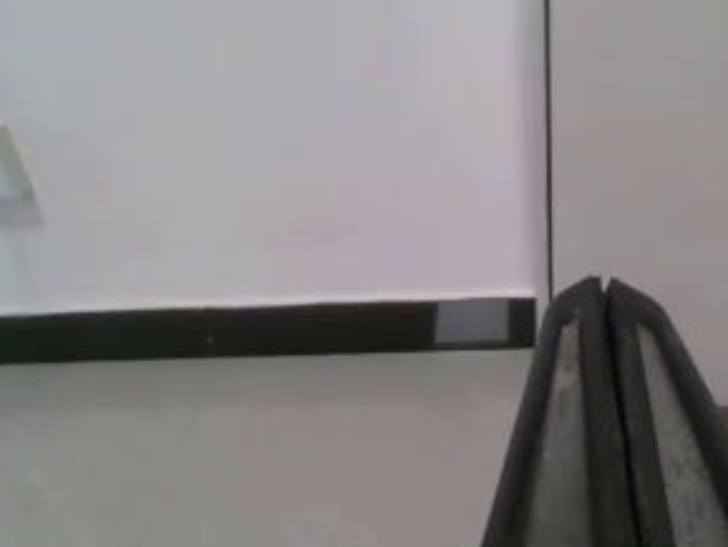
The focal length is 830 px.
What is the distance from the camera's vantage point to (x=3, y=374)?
3.242 feet

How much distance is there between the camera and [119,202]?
34.73 inches

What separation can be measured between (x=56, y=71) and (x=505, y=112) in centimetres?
40.2

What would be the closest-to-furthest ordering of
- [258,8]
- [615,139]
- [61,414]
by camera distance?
[615,139] < [258,8] < [61,414]

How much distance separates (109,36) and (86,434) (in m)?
0.389

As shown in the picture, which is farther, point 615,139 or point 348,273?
point 348,273

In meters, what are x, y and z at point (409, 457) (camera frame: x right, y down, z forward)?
(0.044, 0.179, 0.804)

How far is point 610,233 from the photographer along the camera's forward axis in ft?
1.816

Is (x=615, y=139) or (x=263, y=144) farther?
(x=263, y=144)

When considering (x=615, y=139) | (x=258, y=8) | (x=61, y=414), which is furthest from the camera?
(x=61, y=414)

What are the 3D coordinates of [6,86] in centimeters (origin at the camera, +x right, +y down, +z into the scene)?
(-31.3, -16.5, 83.4)

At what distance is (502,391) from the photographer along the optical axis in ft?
2.781

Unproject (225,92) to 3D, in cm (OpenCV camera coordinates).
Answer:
(-12.0, -16.3, 80.6)

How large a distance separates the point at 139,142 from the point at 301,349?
26.3 centimetres

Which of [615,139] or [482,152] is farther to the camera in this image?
[482,152]

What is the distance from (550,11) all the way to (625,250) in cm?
17.4

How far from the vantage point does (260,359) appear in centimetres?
94.6

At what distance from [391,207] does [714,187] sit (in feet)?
1.236

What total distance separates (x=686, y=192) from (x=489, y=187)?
30.3 cm

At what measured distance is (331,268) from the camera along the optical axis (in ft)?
2.917

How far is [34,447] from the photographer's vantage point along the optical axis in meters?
0.894

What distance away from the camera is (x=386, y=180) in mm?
829

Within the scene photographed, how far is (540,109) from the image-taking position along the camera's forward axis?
20.24 inches
